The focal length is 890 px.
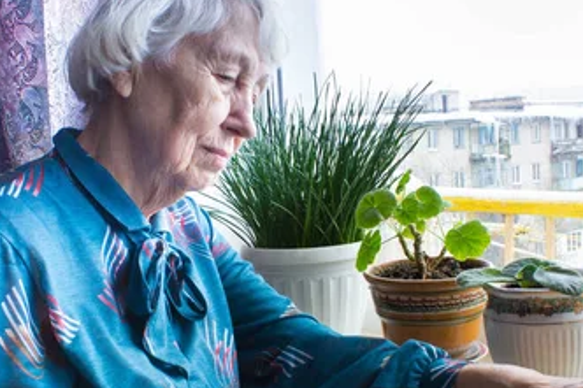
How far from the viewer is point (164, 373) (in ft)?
3.64

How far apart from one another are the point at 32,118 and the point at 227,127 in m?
0.61

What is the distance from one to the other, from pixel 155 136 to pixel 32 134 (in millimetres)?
625

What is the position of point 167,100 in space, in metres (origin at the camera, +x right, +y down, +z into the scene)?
(-0.16, -0.12, 1.14)

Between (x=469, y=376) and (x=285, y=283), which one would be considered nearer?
(x=469, y=376)

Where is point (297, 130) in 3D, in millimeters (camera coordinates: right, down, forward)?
(10, -113, 1598)

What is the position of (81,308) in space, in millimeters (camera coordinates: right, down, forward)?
(-247, 134, 1025)

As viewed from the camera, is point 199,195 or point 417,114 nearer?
point 417,114

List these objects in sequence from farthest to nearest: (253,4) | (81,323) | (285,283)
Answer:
(285,283) > (253,4) > (81,323)

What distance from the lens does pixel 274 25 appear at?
4.10 ft

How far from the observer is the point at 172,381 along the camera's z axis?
1.11m

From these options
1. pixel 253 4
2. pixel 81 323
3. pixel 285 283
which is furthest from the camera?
pixel 285 283

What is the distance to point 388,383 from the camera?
1163 mm

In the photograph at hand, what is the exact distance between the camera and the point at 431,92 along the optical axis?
1.78 m

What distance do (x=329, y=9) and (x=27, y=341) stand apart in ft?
4.23

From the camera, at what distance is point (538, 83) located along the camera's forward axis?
1.61 m

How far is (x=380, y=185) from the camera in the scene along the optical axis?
1600 mm

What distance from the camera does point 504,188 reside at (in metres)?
1.72

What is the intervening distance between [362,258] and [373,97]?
0.47 meters

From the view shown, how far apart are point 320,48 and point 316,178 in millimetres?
578

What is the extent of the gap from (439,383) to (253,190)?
59 cm

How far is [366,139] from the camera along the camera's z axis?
5.16 ft

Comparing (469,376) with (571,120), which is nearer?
(469,376)
